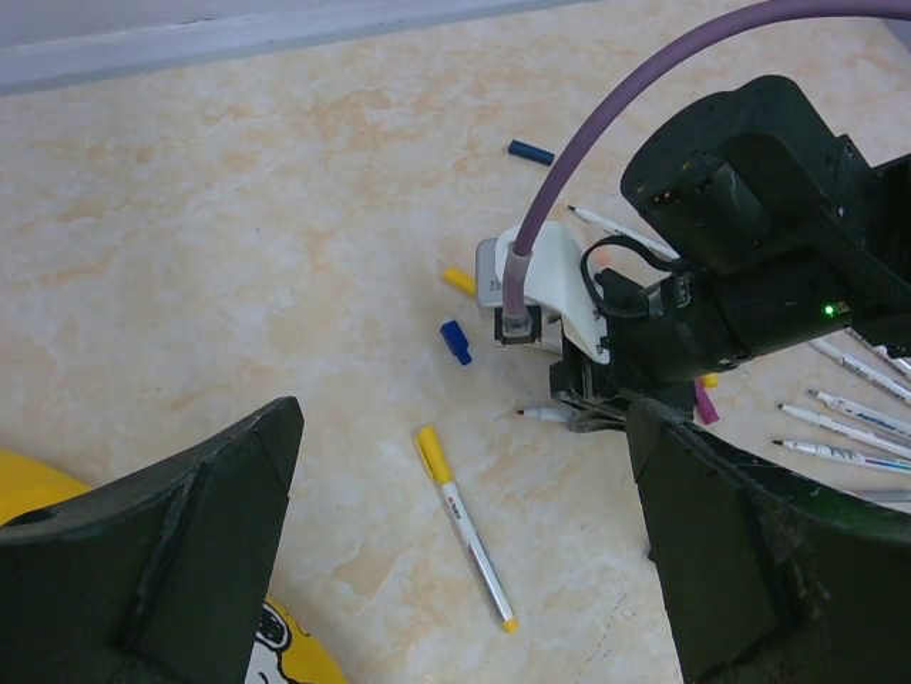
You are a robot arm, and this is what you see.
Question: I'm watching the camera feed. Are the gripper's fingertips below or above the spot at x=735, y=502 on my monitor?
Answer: above

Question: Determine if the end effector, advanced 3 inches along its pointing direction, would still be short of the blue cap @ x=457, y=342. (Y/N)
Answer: Y

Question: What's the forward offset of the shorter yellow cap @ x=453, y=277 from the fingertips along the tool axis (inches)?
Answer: approx. 9.5 inches

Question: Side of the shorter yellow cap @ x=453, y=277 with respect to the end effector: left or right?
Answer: left

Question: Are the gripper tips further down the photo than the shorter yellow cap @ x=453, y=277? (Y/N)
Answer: Y

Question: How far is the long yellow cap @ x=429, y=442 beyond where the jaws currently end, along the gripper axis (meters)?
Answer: approx. 0.112 meters

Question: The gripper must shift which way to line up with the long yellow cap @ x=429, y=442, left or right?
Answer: left

